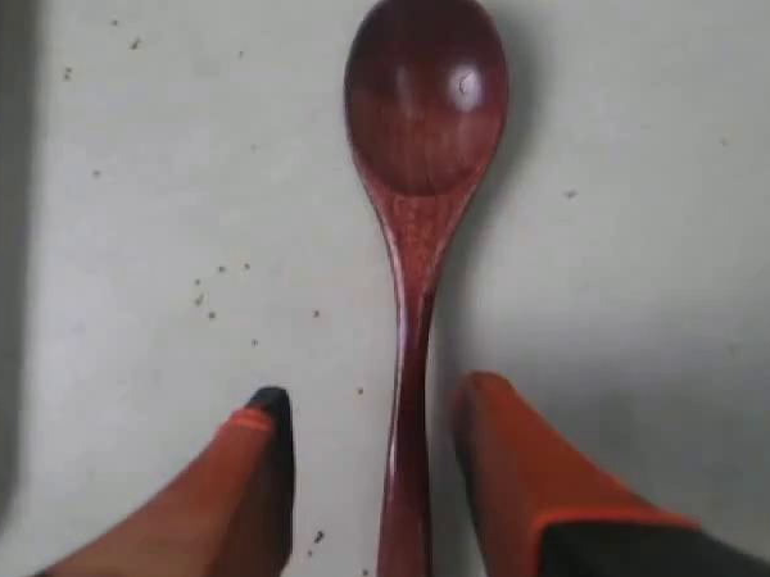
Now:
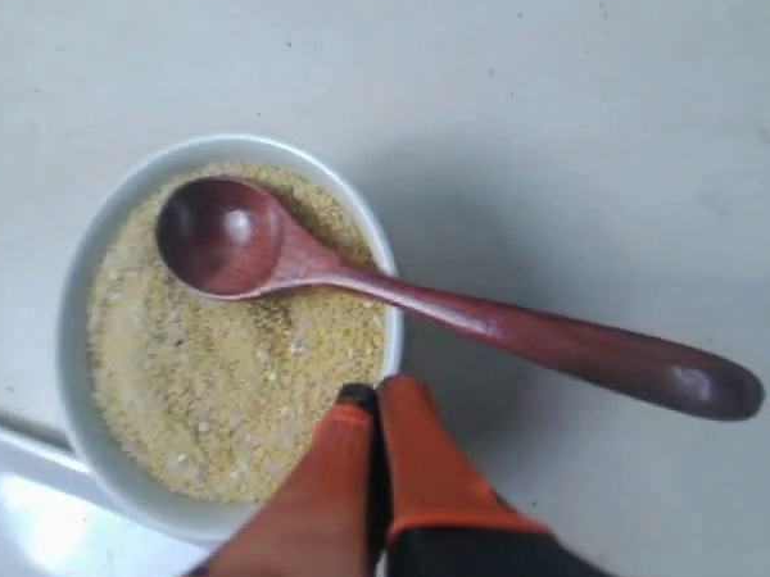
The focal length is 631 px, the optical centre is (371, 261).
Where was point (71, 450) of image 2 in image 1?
out of view
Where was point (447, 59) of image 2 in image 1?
out of view
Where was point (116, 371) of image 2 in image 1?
out of view
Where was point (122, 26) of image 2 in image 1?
out of view
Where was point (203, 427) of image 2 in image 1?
out of view
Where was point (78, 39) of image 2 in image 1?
out of view
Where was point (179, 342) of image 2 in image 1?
out of view
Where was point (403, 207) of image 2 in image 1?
out of view
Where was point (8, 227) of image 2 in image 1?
out of view
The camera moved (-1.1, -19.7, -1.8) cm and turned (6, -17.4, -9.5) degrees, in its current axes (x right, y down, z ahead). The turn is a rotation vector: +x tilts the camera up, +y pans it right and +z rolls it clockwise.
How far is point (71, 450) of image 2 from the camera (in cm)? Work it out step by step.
Same point in image 1: out of view, so can't triangulate
Estimated depth ≈ 26.9 cm
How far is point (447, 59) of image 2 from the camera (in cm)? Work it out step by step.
Same point in image 1: out of view, so can't triangulate
Estimated depth ≈ 23.6 cm
